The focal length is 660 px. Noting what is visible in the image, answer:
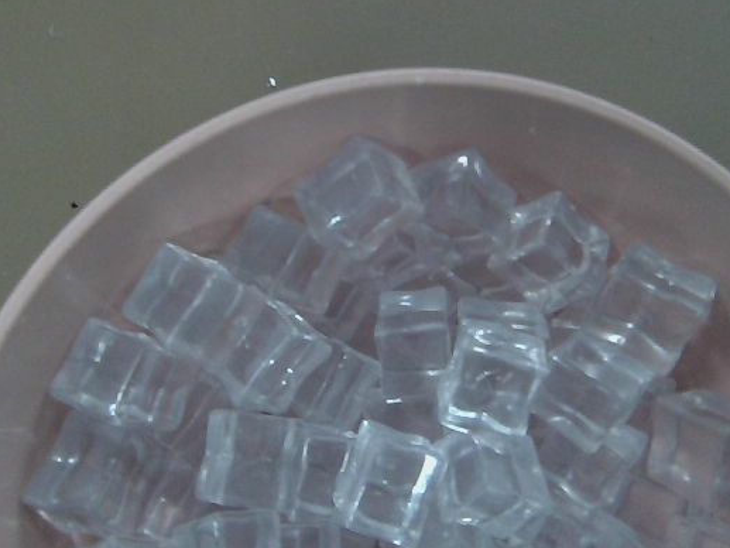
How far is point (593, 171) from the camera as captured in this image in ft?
0.529

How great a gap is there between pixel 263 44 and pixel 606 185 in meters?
0.136

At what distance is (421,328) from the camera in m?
0.181

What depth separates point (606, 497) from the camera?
0.176 meters

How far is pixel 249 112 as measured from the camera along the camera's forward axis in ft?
0.444

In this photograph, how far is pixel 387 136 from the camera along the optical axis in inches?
6.33

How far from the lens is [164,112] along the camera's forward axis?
232 millimetres

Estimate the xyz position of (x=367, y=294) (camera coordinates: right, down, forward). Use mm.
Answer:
(1, 6, 185)

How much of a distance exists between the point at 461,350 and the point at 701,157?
2.87 inches

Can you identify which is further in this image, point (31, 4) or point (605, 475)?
point (31, 4)

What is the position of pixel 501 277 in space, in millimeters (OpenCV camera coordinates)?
(37, 1, 179)

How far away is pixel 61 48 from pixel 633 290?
0.674 feet

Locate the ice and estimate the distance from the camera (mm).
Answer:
[401, 400], 182 mm

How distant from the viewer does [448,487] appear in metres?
0.173

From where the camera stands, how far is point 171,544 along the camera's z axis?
0.165m

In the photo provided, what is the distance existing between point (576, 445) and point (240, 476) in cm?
8.8

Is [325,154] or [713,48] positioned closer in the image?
[325,154]
